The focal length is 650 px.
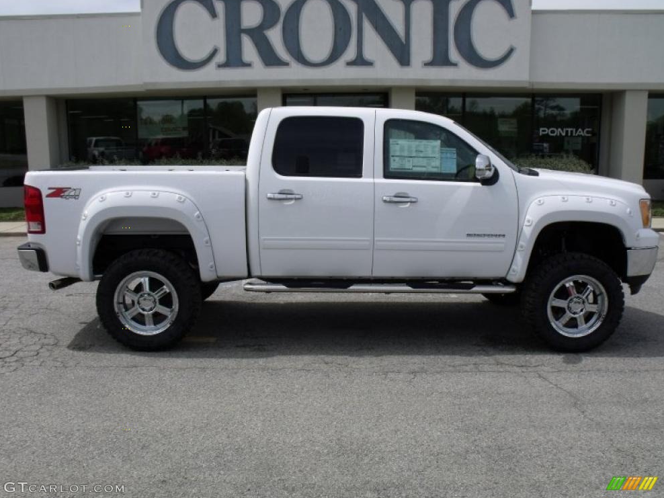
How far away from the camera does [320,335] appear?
21.1 ft

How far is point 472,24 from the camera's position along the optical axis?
1576 centimetres

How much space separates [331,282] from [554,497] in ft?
9.45

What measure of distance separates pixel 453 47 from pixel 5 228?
444 inches

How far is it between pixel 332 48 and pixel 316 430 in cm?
1305

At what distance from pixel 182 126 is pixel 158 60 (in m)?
2.40

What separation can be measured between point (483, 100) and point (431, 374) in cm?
1395

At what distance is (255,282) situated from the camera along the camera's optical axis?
19.3 feet

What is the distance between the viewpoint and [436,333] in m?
6.52

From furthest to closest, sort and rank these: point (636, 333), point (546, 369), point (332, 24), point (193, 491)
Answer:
1. point (332, 24)
2. point (636, 333)
3. point (546, 369)
4. point (193, 491)

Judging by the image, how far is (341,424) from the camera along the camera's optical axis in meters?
4.33

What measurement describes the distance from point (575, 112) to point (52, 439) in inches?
684

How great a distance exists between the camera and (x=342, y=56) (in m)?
15.8

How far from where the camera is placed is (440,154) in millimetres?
5845

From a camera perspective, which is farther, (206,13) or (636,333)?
(206,13)

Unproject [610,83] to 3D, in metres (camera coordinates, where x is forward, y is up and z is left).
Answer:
(16.66, 4.28, -7.18)

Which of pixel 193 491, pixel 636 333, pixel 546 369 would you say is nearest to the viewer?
pixel 193 491

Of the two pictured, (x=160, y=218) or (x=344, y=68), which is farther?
(x=344, y=68)

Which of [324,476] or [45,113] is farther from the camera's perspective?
[45,113]

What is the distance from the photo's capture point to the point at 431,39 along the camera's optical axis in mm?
15774

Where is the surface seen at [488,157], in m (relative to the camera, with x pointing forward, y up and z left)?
(5.57, 0.79, -1.35)

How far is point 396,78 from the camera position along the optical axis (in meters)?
15.9

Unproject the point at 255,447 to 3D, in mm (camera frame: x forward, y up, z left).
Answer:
(3988, -1228, 471)
